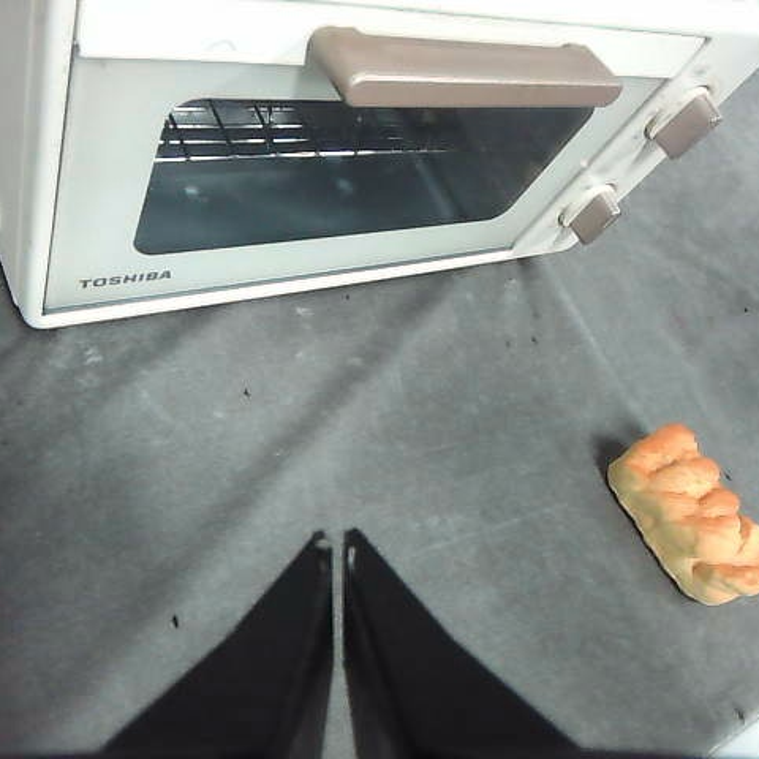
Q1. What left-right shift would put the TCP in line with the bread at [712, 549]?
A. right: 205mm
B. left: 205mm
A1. A

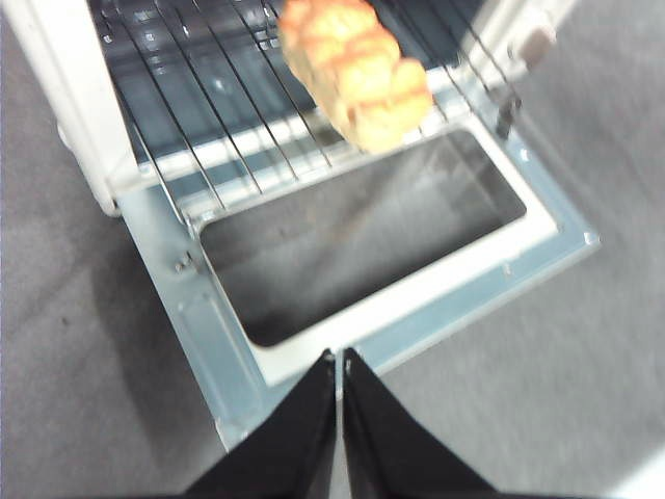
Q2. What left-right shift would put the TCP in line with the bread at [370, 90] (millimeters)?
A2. right: 17mm

